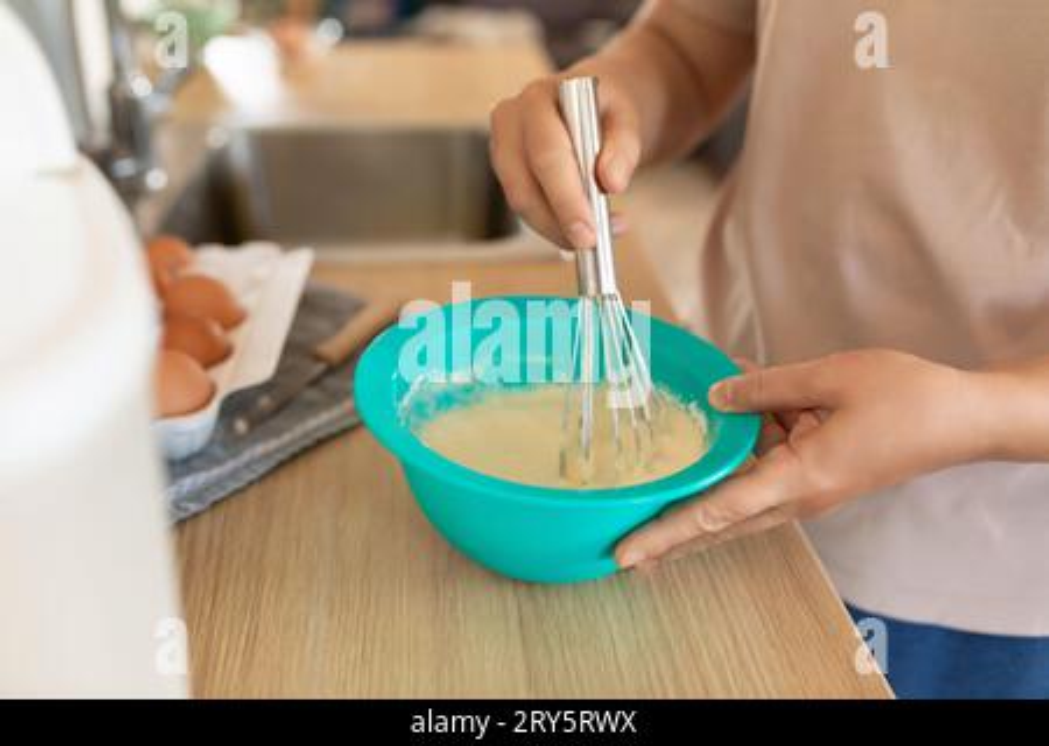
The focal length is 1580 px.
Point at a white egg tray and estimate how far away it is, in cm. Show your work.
Location: (250, 339)
Endpoints: (182, 458), (278, 248)
Span in the image = sqrt((278 - 182)**2 + (458 - 248)**2) = 231 px
Physical span ~ 16.2 cm
Distance = focal length * physical span / span in the image = 1580 * 16.2 / 231 = 110.8 cm
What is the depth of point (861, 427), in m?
0.857
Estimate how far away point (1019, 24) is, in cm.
95.8
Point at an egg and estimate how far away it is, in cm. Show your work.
Location: (203, 299)
Endpoints: (164, 287), (243, 313)
Span in the image = sqrt((243 - 164)**2 + (313 - 287)**2) = 83 px
Physical span ~ 5.8 cm
Distance = focal length * physical span / span in the image = 1580 * 5.8 / 83 = 110.4 cm
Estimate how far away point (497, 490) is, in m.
0.845
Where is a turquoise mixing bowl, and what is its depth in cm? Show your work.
Location: (514, 507)
Endpoints: (355, 395), (714, 483)
Span in the image = sqrt((714 - 355)**2 + (483 - 395)**2) = 370 px
Physical span ~ 20.7 cm
Distance = focal length * physical span / span in the image = 1580 * 20.7 / 370 = 88.4 cm
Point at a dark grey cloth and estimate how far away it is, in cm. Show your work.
Location: (283, 425)
Endpoints: (175, 521), (362, 304)
Span in the image = sqrt((362 - 175)**2 + (521 - 304)**2) = 286 px
Physical span ~ 18.6 cm
Distance = focal length * physical span / span in the image = 1580 * 18.6 / 286 = 102.8 cm
